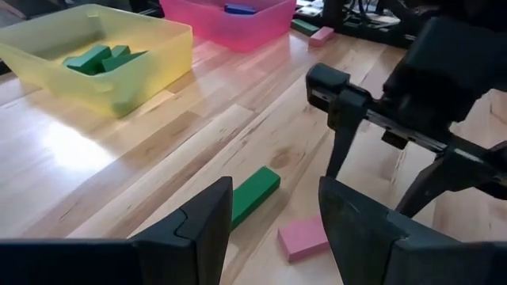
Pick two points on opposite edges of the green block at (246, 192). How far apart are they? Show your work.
Physical size ~ 2.6 cm
Endpoints: (240, 186), (258, 205)
Apparent size = sqrt((258 - 240)**2 + (205 - 186)**2) = 26 px
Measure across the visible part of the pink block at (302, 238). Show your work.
Physical size ~ 3.1 cm
Endpoints: (297, 220), (308, 256)
Apparent size = sqrt((308 - 297)**2 + (256 - 220)**2) = 38 px
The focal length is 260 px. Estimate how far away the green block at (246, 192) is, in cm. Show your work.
Depth = focal length * physical size / apparent size = 260 * 2.6 / 26 = 26.0 cm
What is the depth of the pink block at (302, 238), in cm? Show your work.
Depth = focal length * physical size / apparent size = 260 * 3.1 / 38 = 21.2 cm
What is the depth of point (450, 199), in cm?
25.7
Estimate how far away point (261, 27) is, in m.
0.48
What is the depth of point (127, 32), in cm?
47.5
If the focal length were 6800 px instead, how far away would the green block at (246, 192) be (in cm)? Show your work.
Depth = focal length * physical size / apparent size = 6800 * 2.6 / 26 = 680.0 cm
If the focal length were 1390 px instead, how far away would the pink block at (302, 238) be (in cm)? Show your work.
Depth = focal length * physical size / apparent size = 1390 * 3.1 / 38 = 113.4 cm
